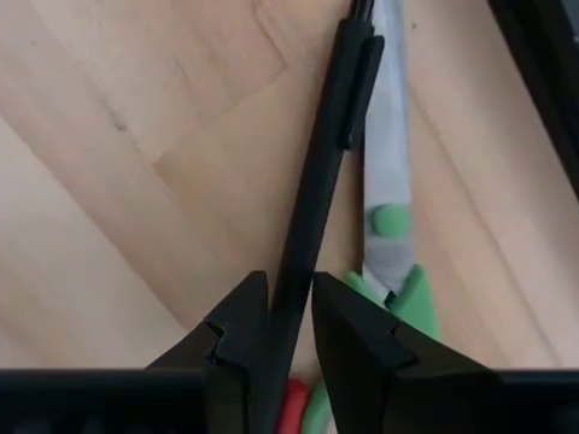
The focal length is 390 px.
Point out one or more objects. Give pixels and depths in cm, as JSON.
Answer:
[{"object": "black pen", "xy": [326, 158], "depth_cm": 10.9}, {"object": "green-handled scissors", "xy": [391, 258], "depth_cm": 11.9}]

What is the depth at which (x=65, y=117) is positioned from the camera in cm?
9.6

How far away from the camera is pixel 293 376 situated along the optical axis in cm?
12.2

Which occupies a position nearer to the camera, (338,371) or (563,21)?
(338,371)

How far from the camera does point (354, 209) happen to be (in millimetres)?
120

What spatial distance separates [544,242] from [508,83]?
5.5cm

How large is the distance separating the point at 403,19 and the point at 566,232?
9.2cm

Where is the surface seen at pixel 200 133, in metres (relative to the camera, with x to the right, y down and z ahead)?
(-0.024, -0.023, 0.106)

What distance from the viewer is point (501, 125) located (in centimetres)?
13.0

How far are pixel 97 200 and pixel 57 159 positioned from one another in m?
0.014

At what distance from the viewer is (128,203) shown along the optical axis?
10.3 centimetres

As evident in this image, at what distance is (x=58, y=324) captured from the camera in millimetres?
102

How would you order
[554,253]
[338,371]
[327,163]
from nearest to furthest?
1. [338,371]
2. [327,163]
3. [554,253]

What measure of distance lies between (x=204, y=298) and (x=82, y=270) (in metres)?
0.034

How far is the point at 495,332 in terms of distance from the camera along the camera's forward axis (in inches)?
5.54

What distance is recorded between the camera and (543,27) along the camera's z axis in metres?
0.119

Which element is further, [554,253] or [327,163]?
[554,253]

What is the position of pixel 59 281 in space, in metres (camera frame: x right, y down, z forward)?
(-0.062, 0.018, 0.101)
